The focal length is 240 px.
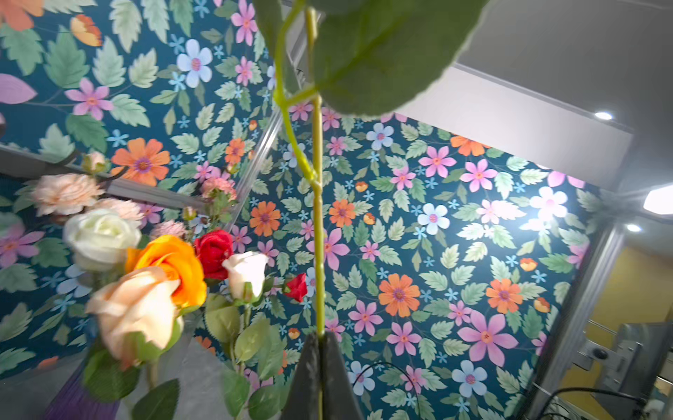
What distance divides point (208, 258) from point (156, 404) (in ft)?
0.45

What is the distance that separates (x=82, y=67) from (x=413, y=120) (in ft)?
2.58

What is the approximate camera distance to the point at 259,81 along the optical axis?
726 mm

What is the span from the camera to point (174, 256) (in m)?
0.23

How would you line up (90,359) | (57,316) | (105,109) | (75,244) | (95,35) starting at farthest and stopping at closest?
(57,316) → (105,109) → (95,35) → (75,244) → (90,359)

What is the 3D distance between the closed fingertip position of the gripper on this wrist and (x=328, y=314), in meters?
0.71

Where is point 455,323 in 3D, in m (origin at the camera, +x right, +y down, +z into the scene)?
(0.381, 0.296, 0.670)

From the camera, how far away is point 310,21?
0.255ft

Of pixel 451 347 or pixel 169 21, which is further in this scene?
pixel 451 347

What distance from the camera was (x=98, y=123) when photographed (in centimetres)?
42.1

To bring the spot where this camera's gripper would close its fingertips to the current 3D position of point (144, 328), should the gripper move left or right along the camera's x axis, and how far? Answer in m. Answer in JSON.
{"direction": "left", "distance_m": 0.118}

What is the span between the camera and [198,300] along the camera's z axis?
0.24m

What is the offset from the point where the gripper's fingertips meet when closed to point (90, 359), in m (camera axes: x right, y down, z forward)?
(-0.159, 0.044, 0.067)

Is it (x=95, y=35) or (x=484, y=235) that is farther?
(x=484, y=235)

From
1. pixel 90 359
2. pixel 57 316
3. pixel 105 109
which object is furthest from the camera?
pixel 57 316

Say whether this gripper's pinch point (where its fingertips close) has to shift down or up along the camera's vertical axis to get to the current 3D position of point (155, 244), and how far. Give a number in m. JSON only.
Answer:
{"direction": "up", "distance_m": 0.023}

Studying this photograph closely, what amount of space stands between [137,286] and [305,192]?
0.67m

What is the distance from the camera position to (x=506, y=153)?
69.0 centimetres

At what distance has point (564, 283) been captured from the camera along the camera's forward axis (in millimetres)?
625

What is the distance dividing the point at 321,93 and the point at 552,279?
85.9 centimetres

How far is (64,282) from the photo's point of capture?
48.4 centimetres

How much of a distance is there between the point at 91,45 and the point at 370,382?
3.113 feet

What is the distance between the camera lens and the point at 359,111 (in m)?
0.07

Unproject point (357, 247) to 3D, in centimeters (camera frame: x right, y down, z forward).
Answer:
(10.9, 10.6, 75.7)

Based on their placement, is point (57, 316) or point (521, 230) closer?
point (57, 316)

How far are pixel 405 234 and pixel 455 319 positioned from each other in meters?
0.26

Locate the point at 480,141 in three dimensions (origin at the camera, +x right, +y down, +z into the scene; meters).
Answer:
(0.544, -0.231, 0.807)
